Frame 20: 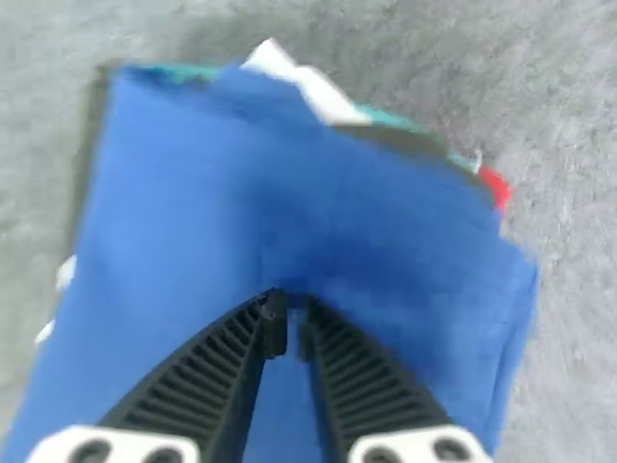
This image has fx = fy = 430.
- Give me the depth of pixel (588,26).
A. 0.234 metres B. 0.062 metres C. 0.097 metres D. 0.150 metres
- A
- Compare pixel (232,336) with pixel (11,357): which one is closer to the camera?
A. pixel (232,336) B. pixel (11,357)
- A
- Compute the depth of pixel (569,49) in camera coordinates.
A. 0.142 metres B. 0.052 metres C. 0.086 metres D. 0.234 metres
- D
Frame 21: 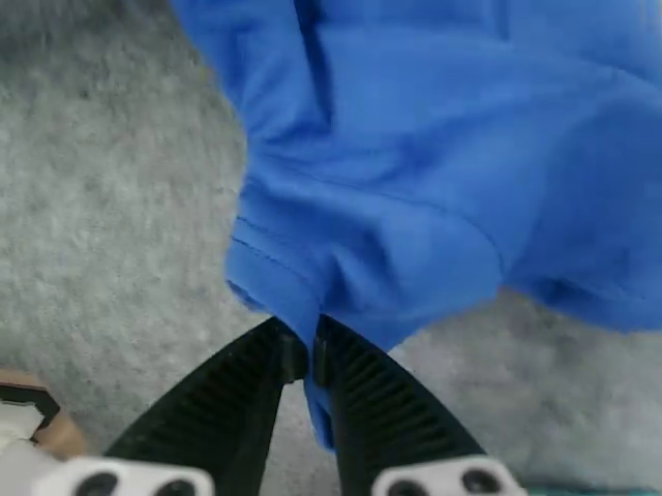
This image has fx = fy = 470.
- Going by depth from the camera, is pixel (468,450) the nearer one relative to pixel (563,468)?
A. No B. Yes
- B
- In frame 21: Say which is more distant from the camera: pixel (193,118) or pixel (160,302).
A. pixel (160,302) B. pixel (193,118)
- A
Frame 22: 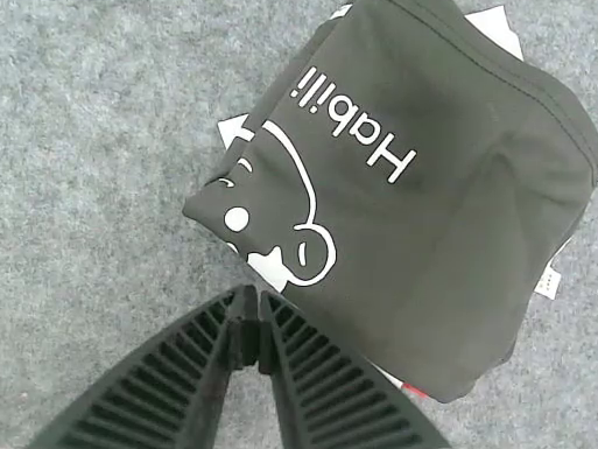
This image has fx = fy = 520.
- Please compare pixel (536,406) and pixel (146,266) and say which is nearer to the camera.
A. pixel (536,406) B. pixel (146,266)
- B
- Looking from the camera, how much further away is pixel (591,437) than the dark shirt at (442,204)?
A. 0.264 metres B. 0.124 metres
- B
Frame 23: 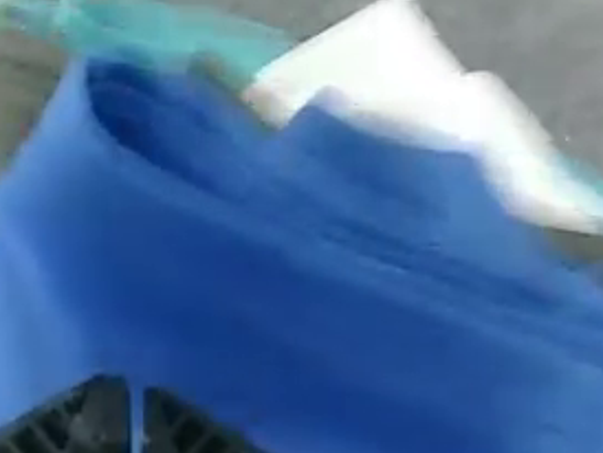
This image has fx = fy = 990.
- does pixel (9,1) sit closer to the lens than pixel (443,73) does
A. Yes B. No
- B
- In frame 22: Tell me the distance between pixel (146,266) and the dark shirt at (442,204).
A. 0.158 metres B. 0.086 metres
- A
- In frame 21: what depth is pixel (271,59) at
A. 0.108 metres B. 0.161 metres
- B
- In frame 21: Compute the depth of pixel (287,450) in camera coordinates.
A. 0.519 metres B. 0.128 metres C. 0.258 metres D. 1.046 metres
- C
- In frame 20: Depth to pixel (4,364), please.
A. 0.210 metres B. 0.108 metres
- A
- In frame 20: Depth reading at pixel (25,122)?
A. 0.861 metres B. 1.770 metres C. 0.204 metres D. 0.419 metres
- C
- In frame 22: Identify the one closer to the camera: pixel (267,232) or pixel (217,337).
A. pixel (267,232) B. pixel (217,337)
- B
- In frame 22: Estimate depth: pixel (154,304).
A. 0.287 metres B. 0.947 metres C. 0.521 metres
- A
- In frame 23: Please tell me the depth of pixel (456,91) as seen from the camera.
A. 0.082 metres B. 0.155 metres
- B
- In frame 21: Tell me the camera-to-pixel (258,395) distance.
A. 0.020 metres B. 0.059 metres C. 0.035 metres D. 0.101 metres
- D
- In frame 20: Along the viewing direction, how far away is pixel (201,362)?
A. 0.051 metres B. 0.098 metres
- B
